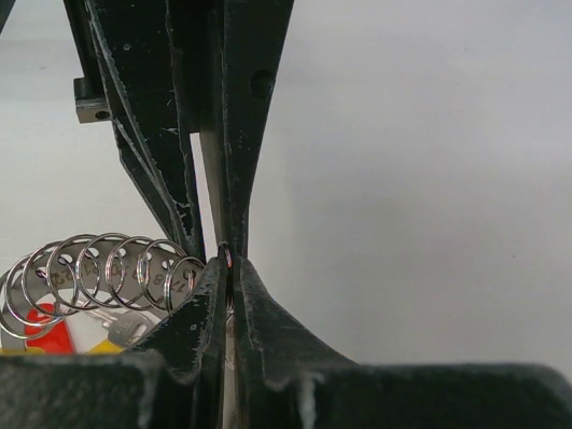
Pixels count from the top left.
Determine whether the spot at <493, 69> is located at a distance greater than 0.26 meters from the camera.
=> yep
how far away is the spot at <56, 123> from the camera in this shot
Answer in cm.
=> About 35.7 centimeters from the camera.
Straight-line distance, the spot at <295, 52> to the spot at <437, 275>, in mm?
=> It's about 270 millimeters.
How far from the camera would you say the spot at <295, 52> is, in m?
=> It's 0.473 meters away.
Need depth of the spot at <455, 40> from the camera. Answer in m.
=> That's 0.531 meters.
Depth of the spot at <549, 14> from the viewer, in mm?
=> The camera is 605 millimeters from the spot at <549, 14>.
